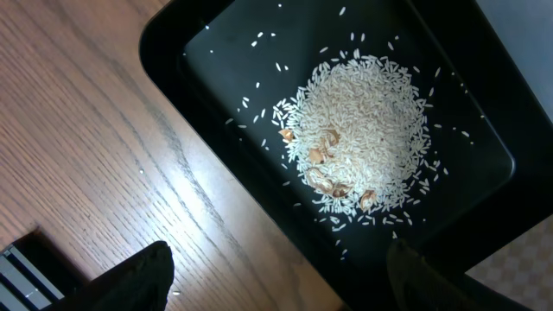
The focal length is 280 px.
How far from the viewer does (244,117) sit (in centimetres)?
22.2

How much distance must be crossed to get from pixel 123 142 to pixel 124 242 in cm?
9.0

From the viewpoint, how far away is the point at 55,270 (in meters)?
0.243

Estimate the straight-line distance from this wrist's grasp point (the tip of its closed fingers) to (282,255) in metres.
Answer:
0.164

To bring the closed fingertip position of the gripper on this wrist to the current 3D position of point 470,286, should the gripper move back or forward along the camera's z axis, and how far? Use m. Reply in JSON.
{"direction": "back", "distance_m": 0.035}

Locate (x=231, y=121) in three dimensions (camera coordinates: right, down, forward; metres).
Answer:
(-0.038, -0.028, 0.222)

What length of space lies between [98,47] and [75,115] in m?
0.058

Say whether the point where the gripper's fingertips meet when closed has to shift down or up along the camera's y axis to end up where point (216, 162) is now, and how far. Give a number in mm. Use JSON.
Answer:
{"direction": "up", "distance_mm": 28}

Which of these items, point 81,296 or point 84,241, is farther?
point 84,241

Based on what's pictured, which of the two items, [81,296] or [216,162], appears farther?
[216,162]

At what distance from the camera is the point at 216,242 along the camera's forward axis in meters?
0.247

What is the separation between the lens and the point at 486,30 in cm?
17.7

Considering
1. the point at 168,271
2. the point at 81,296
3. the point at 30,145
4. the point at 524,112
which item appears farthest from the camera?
the point at 30,145

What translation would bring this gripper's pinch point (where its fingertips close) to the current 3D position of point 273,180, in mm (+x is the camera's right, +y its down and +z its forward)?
(-4, -14, 136)

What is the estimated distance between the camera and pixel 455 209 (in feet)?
0.776

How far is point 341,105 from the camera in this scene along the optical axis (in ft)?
0.705

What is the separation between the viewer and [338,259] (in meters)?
0.244

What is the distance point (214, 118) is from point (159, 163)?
6.1 cm

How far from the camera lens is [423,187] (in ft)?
0.764

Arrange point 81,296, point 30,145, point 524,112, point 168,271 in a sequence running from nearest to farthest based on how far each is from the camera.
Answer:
1. point 81,296
2. point 168,271
3. point 524,112
4. point 30,145

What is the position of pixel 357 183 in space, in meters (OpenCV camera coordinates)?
(0.064, 0.022, 0.228)

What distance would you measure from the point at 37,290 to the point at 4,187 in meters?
0.092

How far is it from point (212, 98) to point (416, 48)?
0.161m

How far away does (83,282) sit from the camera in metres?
0.253

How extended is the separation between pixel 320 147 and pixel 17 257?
0.267 meters

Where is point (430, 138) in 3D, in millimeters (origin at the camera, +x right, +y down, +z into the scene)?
(122, -14, 225)

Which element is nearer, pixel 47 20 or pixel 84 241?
pixel 47 20
